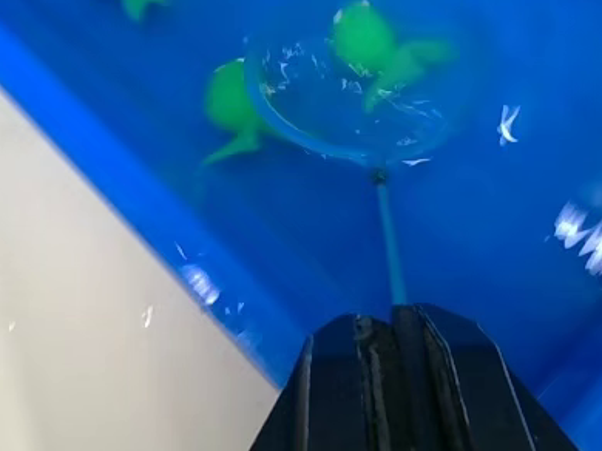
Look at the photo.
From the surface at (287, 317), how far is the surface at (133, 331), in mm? Roughly 113 mm
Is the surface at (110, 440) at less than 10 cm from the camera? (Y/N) N
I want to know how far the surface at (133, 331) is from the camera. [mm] Roughly 206 mm
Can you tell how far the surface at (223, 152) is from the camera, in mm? Roughly 173 mm
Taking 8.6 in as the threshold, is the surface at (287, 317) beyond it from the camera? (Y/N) N
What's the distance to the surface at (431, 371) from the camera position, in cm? Roughly 7.1 cm
